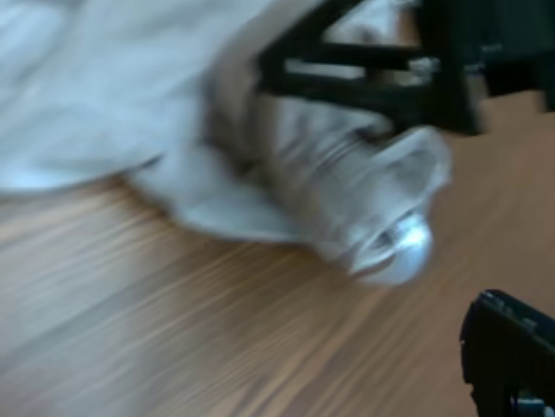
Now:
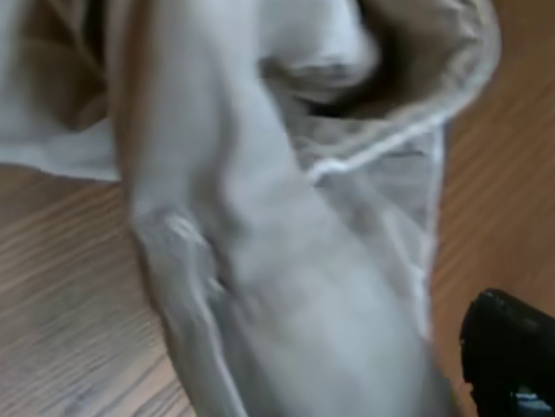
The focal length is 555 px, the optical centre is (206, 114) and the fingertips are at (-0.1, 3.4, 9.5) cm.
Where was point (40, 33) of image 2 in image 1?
[212, 145]
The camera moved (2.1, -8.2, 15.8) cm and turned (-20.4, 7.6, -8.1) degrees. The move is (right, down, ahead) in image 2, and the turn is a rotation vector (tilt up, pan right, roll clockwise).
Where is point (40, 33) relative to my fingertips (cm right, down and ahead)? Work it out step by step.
Same point in image 1: (212, 145)
Lens distortion: small
With the camera's turn undone = (212, 145) rotated by (20.4, -7.6, 8.1) degrees = (146, -63)
Shift in x = 146 − 40 = 106 px
Pixels from centre = 146 − 206 = -60 px
Depth = (focal length × move right − pixels from centre × move ahead) ÷ shift = (555 × 2.1 − (-60) × 15.8) ÷ 106 = (1165.5 − (-948)) ÷ 106 = 2113.5 ÷ 106 = 19.9 cm
Right of the camera = (x − centre x) × depth ÷ focal length = (40 − 206) × 19.9 ÷ 555 = -6.0 cm
Down from the camera = (y − centre y) × depth ÷ focal length = (33 − 114) × 19.9 ÷ 555 = -2.9 cm
Offset = (right, down, depth) − fingertips = (-6.0, -2.9, 19.9) − (-0.1, 3.4, 9.5) = (-5.9, -6.3, 10.4) cm
Would the fingertips close on that exact spot? no
